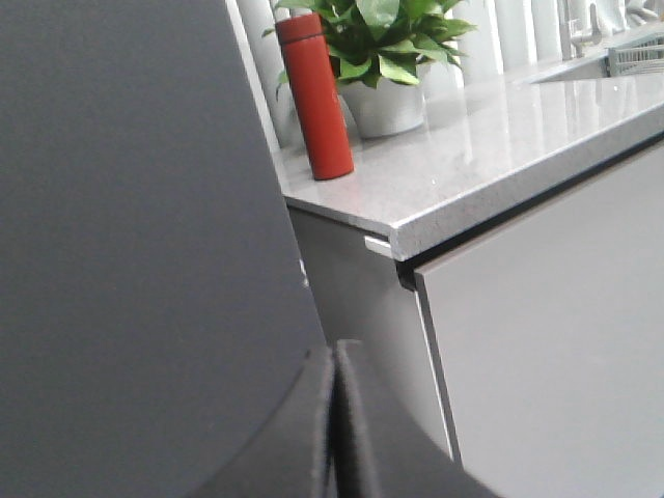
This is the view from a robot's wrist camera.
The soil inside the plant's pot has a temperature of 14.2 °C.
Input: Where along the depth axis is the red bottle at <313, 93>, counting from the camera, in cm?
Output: 81.0 centimetres
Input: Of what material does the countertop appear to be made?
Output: Polished stone
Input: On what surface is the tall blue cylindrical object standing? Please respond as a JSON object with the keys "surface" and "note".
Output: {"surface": "countertop", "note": "The tall cylindrical object is red, not blue."}
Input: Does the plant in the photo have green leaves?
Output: Yes, it does.
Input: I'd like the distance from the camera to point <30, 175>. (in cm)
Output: 33.1 centimetres
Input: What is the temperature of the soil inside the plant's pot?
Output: 14.2 °C
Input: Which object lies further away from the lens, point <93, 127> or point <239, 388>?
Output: point <239, 388>
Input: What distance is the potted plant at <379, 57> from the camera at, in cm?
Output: 93.2 centimetres
